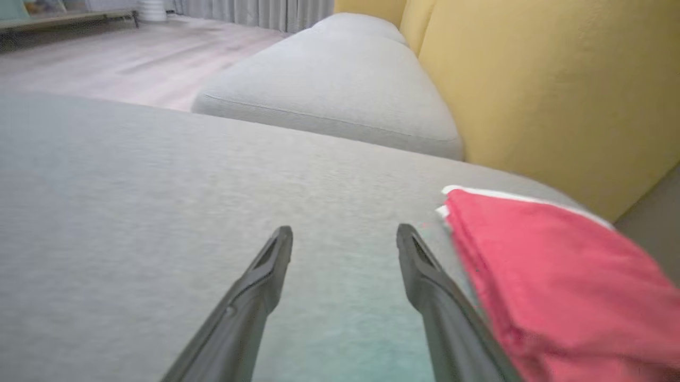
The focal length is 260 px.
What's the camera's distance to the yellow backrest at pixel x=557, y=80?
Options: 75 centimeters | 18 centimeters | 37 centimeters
37 centimeters
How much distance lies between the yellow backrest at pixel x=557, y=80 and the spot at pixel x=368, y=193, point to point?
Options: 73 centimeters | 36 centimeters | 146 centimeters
36 centimeters
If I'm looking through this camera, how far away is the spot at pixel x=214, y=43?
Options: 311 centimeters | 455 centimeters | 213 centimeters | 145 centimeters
213 centimeters
